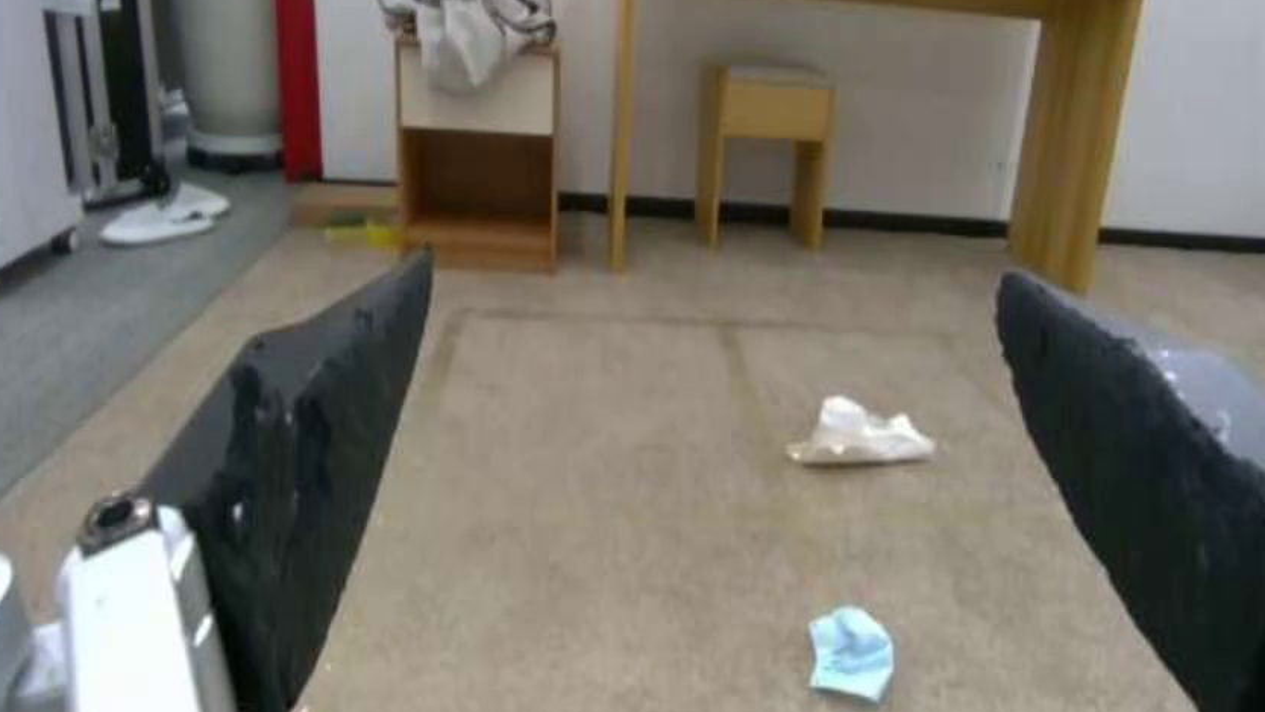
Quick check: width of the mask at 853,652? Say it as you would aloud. ten centimetres
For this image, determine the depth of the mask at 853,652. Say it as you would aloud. ninety-one centimetres
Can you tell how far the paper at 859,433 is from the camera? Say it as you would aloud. one hundred twenty-seven centimetres
